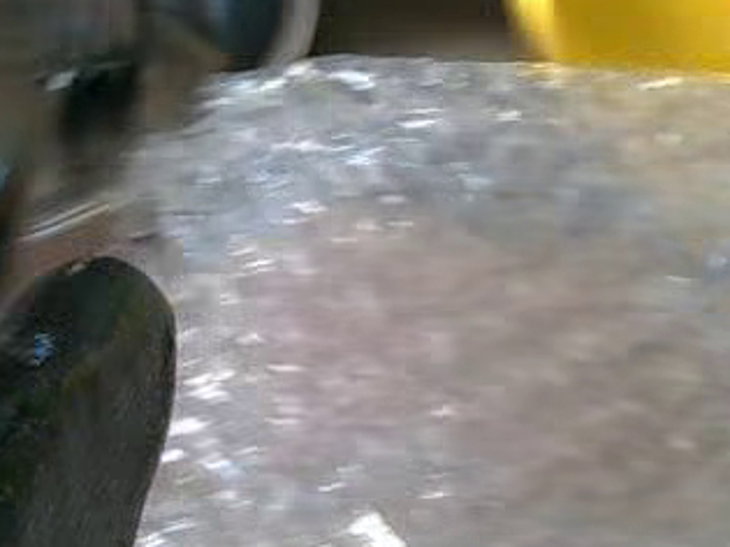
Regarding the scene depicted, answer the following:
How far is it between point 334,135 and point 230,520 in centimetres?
6.1

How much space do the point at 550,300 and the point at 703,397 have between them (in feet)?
0.081

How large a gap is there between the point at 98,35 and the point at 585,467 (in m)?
0.169

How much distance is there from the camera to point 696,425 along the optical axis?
120 millimetres

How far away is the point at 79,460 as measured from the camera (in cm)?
7.5

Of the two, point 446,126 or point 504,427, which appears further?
point 446,126

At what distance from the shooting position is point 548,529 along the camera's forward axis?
0.112m

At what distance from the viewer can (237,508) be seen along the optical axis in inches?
4.46

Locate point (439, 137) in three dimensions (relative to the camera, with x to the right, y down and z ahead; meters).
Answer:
(0.011, -0.021, 0.145)

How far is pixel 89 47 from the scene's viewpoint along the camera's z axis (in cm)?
22.9

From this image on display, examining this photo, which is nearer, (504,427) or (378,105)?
(504,427)

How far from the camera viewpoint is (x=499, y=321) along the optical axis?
0.424 feet

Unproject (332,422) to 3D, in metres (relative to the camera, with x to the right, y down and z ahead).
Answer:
(-0.004, 0.019, 0.120)

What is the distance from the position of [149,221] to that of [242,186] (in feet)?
0.051

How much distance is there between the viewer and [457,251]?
13.5cm

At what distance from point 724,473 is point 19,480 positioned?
87 millimetres

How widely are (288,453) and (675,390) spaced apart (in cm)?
5.2

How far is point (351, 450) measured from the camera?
0.118 meters

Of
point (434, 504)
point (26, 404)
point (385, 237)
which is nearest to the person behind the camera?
point (26, 404)

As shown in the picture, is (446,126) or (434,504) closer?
(434,504)

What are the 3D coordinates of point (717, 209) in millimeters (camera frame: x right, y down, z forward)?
(54, -10, 140)

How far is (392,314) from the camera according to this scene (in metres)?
0.129

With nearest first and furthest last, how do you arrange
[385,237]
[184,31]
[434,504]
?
[434,504], [385,237], [184,31]
